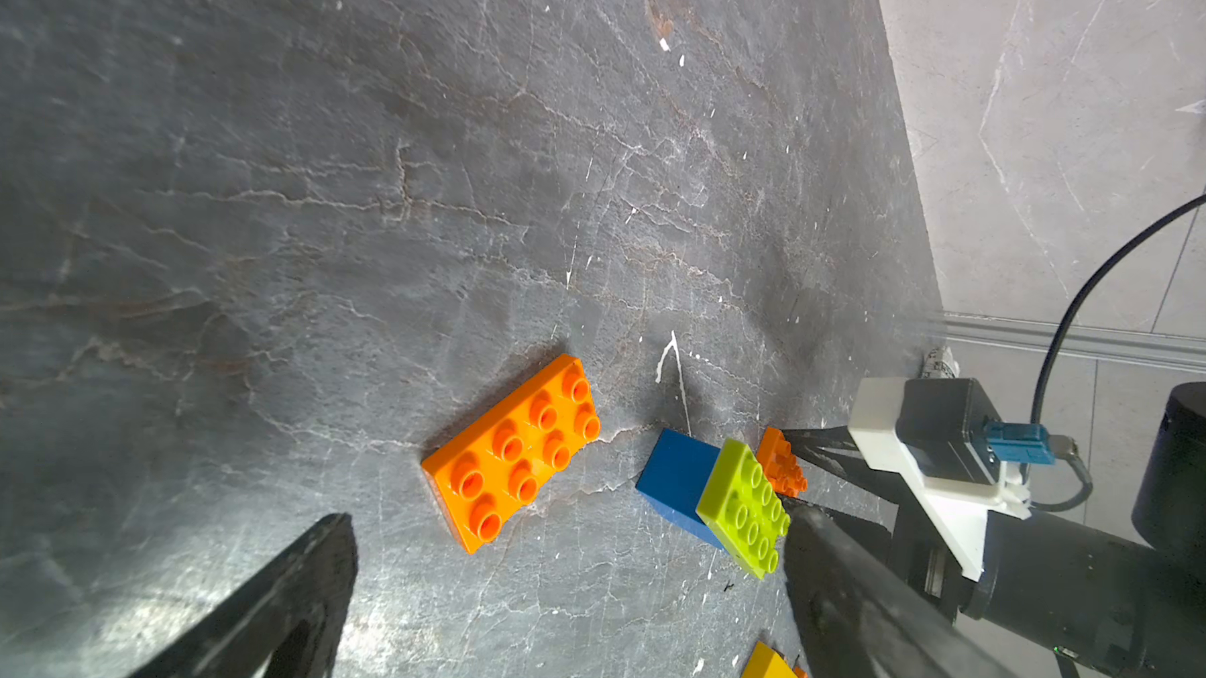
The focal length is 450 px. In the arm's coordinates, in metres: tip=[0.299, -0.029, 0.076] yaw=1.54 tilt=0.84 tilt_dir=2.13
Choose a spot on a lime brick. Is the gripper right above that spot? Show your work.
Lime brick: at (743, 505)
Where the gripper would land: (443, 461)
Error right in the picture ~ 0.111 m
Error up in the picture ~ -0.036 m
Picture right, in the arm's axes = (cos(yaw), sin(yaw)) = (cos(1.54), sin(1.54)) = (0.031, 1.000)
Picture up, in the arm's axes = (-sin(yaw), cos(yaw)) = (-1.000, 0.031)
Move = error right * picture right + error up * picture up = 0.111 * (0.031, 1.000) + (-0.036) * (-1.000, 0.031) = (0.039, 0.110) m
Target = tip + move = (0.299, -0.029) + (0.039, 0.110) = (0.338, 0.081) m
Length of the move = sqrt(0.039**2 + 0.110**2) = 0.117 m
Lined up (within 0.02 m)? 0.117 >= 0.02, so no
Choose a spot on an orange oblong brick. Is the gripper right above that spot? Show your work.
Orange oblong brick: at (512, 455)
Where the gripper would land: (443, 461)
Error right in the picture ~ 0.022 m
Error up in the picture ~ -0.003 m
Picture right, in the arm's axes = (cos(yaw), sin(yaw)) = (cos(1.54), sin(1.54)) = (0.031, 1.000)
Picture up, in the arm's axes = (-sin(yaw), cos(yaw)) = (-1.000, 0.031)
Move = error right * picture right + error up * picture up = 0.022 * (0.031, 1.000) + (-0.003) * (-1.000, 0.031) = (0.004, 0.022) m
Target = tip + move = (0.299, -0.029) + (0.004, 0.022) = (0.303, -0.007) m
Length of the move = sqrt(0.004**2 + 0.022**2) = 0.022 m
Lined up (within 0.02 m)? 0.022 >= 0.02, so no
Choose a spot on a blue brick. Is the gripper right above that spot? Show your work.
Blue brick: at (676, 478)
Where the gripper would land: (443, 461)
Error right in the picture ~ 0.111 m
Error up in the picture ~ -0.036 m
Picture right, in the arm's axes = (cos(yaw), sin(yaw)) = (cos(1.54), sin(1.54)) = (0.031, 1.000)
Picture up, in the arm's axes = (-sin(yaw), cos(yaw)) = (-1.000, 0.031)
Move = error right * picture right + error up * picture up = 0.111 * (0.031, 1.000) + (-0.036) * (-1.000, 0.031) = (0.039, 0.110) m
Target = tip + move = (0.299, -0.029) + (0.039, 0.110) = (0.338, 0.081) m
Length of the move = sqrt(0.039**2 + 0.110**2) = 0.117 m
Lined up (within 0.02 m)? 0.117 >= 0.02, so no
